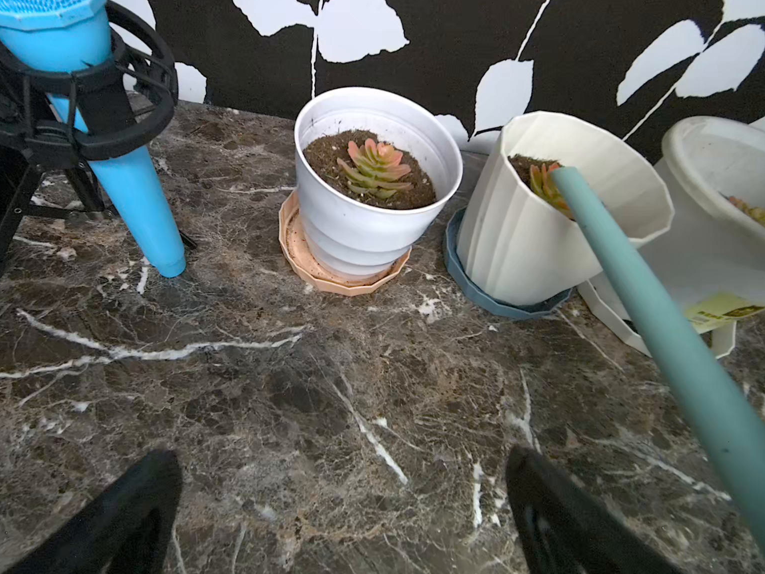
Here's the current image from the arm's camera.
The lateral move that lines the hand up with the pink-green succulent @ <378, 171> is 0.030 metres right.
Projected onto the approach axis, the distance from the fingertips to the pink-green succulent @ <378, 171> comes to 0.212 metres.
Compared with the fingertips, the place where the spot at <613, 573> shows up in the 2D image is lower.
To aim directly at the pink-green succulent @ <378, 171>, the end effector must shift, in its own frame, up.
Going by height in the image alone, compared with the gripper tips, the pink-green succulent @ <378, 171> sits higher.
